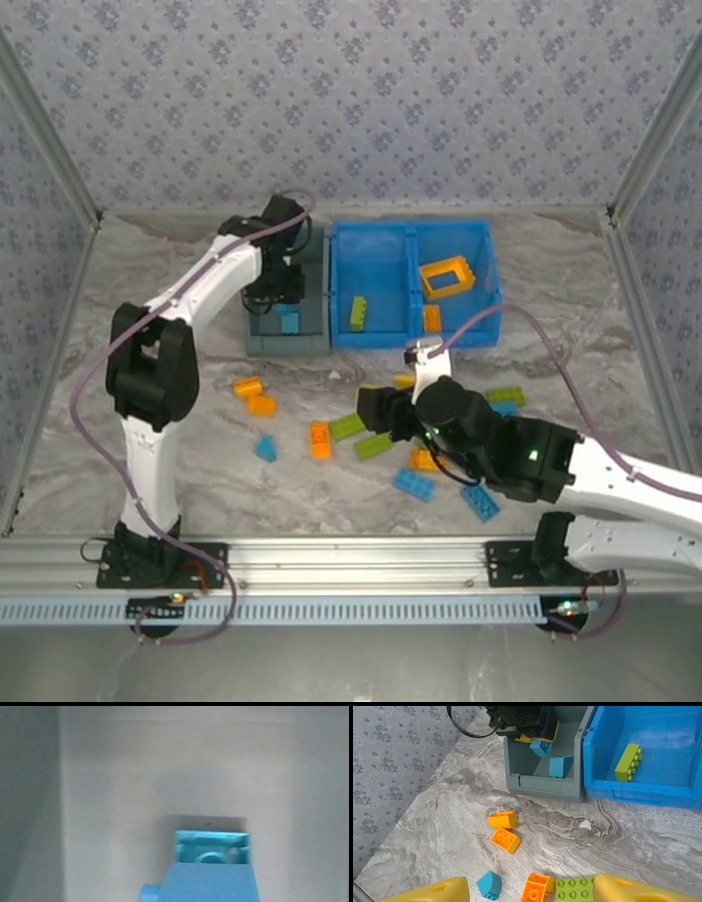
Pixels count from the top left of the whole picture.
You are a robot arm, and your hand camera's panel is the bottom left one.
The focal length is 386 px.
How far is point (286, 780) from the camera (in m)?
0.166
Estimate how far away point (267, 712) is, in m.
0.162
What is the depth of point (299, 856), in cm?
17.1
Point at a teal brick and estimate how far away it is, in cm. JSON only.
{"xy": [210, 848], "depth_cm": 16.0}
